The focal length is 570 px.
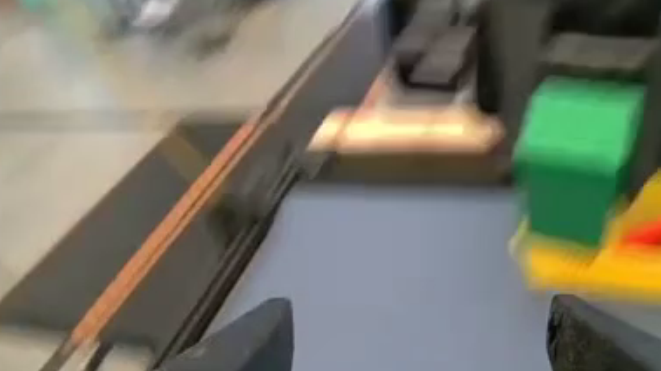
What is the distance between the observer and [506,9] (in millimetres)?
217

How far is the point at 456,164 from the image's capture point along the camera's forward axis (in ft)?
2.161

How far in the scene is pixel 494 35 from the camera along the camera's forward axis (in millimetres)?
223

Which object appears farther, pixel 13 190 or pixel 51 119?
pixel 51 119

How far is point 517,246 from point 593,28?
0.346 metres

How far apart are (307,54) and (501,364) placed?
315.1cm

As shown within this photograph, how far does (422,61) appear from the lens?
0.871 ft

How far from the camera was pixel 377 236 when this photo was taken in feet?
1.970

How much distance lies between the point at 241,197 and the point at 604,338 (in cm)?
59.9

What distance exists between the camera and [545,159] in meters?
0.166

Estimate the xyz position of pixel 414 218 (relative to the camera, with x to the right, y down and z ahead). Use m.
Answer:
(0.092, 0.037, 0.613)

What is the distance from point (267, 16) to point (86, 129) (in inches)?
64.42

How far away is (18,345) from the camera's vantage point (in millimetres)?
1890

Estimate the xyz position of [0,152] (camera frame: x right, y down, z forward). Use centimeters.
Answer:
(-179.0, -17.2, 321.1)

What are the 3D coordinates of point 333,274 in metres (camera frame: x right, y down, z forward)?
(0.004, 0.090, 0.566)

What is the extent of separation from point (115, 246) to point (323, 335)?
1.908m

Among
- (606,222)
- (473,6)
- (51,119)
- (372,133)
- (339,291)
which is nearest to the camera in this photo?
(606,222)

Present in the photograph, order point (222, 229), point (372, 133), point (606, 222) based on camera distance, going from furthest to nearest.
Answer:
point (372, 133)
point (222, 229)
point (606, 222)

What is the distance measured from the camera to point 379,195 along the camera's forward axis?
660mm

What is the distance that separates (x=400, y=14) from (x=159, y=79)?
3.585 m

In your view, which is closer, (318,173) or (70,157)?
(318,173)

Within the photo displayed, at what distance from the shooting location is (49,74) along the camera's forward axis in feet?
13.542

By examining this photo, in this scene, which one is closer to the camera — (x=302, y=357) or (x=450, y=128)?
(x=302, y=357)
